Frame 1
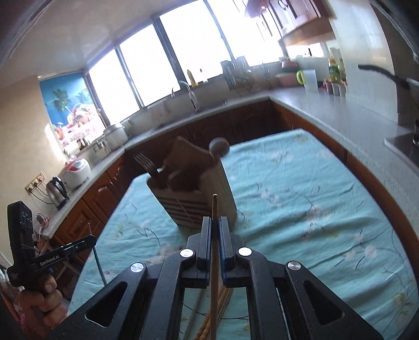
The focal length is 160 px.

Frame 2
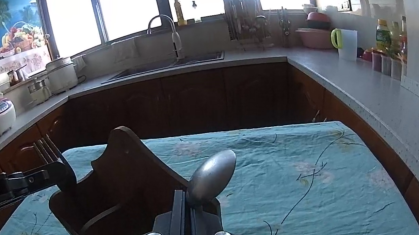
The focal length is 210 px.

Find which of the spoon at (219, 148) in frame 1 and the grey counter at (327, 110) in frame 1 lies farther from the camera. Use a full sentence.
Given the spoon at (219, 148) in frame 1 and the grey counter at (327, 110) in frame 1, the farther one from the lens is the grey counter.

